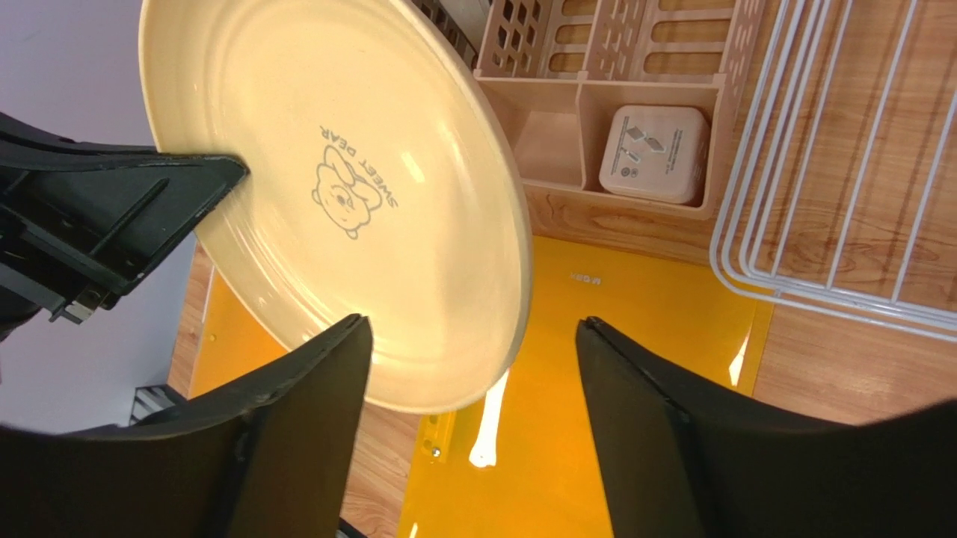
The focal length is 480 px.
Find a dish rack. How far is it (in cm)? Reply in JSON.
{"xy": [835, 237], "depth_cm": 30.1}
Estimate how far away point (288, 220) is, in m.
0.237
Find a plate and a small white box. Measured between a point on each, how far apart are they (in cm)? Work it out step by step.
Plate: pixel (370, 225), depth ≈ 20.1 cm
Small white box: pixel (656, 152), depth ≈ 30.1 cm
Offset across the image ≈ 16.7 cm
Depth offset = 30.1 − 20.1 = 10.0 cm
Straight-line distance = √(offset across the image² + depth offset²) = √(16.7² + 10.0²) = 19.5 cm
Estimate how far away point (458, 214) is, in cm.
16.2
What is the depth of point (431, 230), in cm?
17.8
